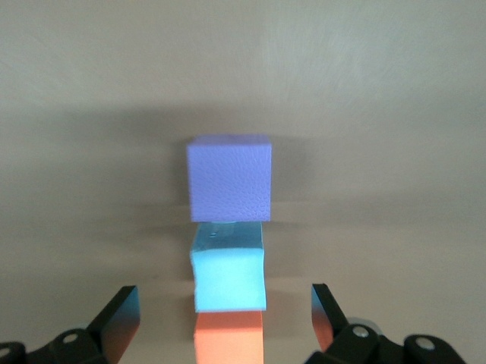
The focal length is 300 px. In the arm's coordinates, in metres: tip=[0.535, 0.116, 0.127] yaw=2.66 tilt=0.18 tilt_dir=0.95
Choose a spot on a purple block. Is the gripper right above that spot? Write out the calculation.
Purple block: at (228, 166)
Spot straight below the gripper: (230, 248)
Gap right in the picture ≈ -0.001 m
Gap up in the picture ≈ 0.055 m
Picture right, in the arm's axes = (cos(yaw), sin(yaw)) = (cos(2.66), sin(2.66)) = (-0.886, 0.463)
Picture up, in the arm's axes = (-sin(yaw), cos(yaw)) = (-0.463, -0.886)
Move = gap right × picture right + gap up × picture up = -0.001 × (-0.886, 0.463) + 0.055 × (-0.463, -0.886) = (-0.025, -0.049) m
New position = tip + move = (0.535, 0.116) + (-0.025, -0.049) = (0.510, 0.067) m
Distance to move = √((-0.025)² + (-0.049)²) = 0.055 m
Lined up (within 0.02 m)? 0.055 ≥ 0.02, so no
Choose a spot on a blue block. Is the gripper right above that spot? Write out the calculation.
Blue block: at (226, 252)
Spot straight below the gripper: (230, 248)
Gap right in the picture ≈ -0.002 m
Gap up in the picture ≈ -0.002 m
Picture right, in the arm's axes = (cos(yaw), sin(yaw)) = (cos(2.66), sin(2.66)) = (-0.886, 0.463)
Picture up, in the arm's axes = (-sin(yaw), cos(yaw)) = (-0.463, -0.886)
Move = gap right × picture right + gap up × picture up = -0.002 × (-0.886, 0.463) + (-0.002) × (-0.463, -0.886) = (0.003, 0.001) m
New position = tip + move = (0.535, 0.116) + (0.003, 0.001) = (0.538, 0.117) m
Distance to move = √(0.003² + 0.001²) = 0.003 m
Lined up (within 0.02 m)? 0.003 < 0.02, so yes
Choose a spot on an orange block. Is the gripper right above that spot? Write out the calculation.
Orange block: at (226, 337)
Spot straight below the gripper: (230, 248)
Gap right in the picture ≈ -0.008 m
Gap up in the picture ≈ -0.106 m
Picture right, in the arm's axes = (cos(yaw), sin(yaw)) = (cos(2.66), sin(2.66)) = (-0.886, 0.463)
Picture up, in the arm's axes = (-sin(yaw), cos(yaw)) = (-0.463, -0.886)
Move = gap right × picture right + gap up × picture up = -0.008 × (-0.886, 0.463) + (-0.106) × (-0.463, -0.886) = (0.056, 0.090) m
New position = tip + move = (0.535, 0.116) + (0.056, 0.090) = (0.591, 0.206) m
Distance to move = √(0.056² + 0.090²) = 0.106 m
Lined up (within 0.02 m)? 0.106 ≥ 0.02, so no
